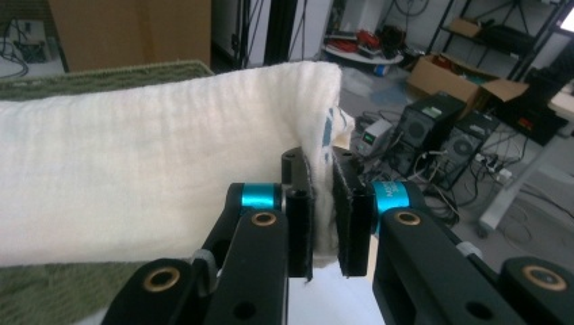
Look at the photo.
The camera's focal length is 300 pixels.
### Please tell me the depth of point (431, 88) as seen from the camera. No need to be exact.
Approx. 2.3 m

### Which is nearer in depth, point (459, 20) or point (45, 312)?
Point (45, 312)

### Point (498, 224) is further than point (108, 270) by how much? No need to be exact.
Approx. 1.2 m

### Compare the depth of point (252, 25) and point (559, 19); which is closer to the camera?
Point (252, 25)

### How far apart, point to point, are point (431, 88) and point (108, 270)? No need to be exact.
Approx. 2.5 m

